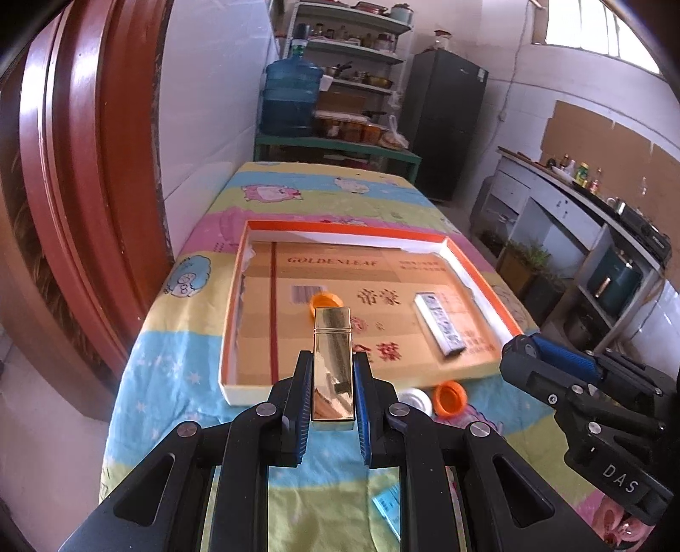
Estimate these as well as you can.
nearest to cam (the gold rectangular case at <332, 365>|pixel <381, 366>):
the gold rectangular case at <332, 365>
nearer to lens (pixel <263, 234> / the small blue-white packet at <389, 508>):
the small blue-white packet at <389, 508>
measured depth of the table at <179, 361>:
18.8cm
lens-to-pixel <326, 411> distance:
10.2cm
